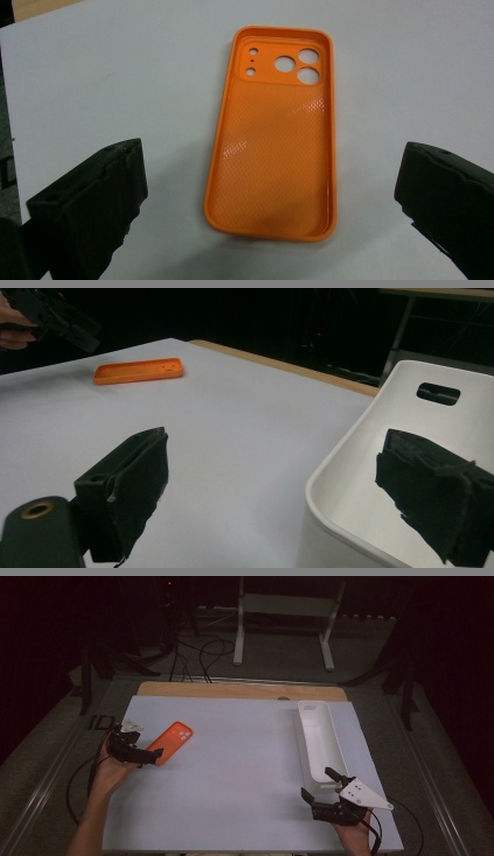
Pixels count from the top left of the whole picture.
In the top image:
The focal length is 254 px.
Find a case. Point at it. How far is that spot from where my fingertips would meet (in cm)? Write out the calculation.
Where the fingertips would meet: pixel (268, 157), depth ~ 11.4 cm
Case: pixel (274, 134), depth ~ 17.0 cm
Ahead = object depth - fingertip depth = 17.0 - 11.4 = 5.6 cm
Right of the fingertips ~ 0.9 cm
Down from the fingertips ~ -1.1 cm
Straight-line distance = sqrt(ahead**2 + right**2 + down**2) = sqrt(5.6**2 + 0.9**2 + (-1.1)**2) = 5.8 cm
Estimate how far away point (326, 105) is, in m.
0.178
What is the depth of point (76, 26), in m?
0.224
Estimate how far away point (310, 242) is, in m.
0.138
